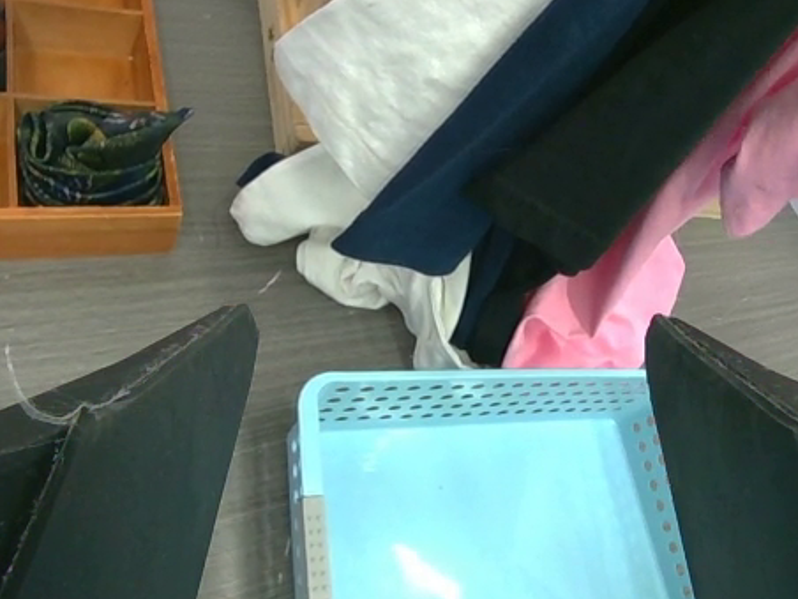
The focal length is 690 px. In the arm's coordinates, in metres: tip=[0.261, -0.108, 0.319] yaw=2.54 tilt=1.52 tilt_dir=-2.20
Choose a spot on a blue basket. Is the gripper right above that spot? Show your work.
Blue basket: at (477, 394)
Going straight down, the gripper lands at: (210, 573)
Error right in the image ≈ 0.137 m
Error up in the image ≈ 0.110 m
Image right, in the arm's axes = (cos(yaw), sin(yaw)) = (cos(2.54), sin(2.54)) = (-0.824, 0.566)
Image up, in the arm's axes = (-sin(yaw), cos(yaw)) = (-0.566, -0.824)
Move = error right * image right + error up * image up = 0.137 * (-0.824, 0.566) + 0.110 * (-0.566, -0.824) = (-0.175, -0.013) m
Goal = tip + move = (0.261, -0.108) + (-0.175, -0.013) = (0.086, -0.121) m
Length of the move = sqrt((-0.175)^2 + (-0.013)^2) = 0.175 m
Lined up (within 0.02 m)? 0.175 >= 0.02, so no
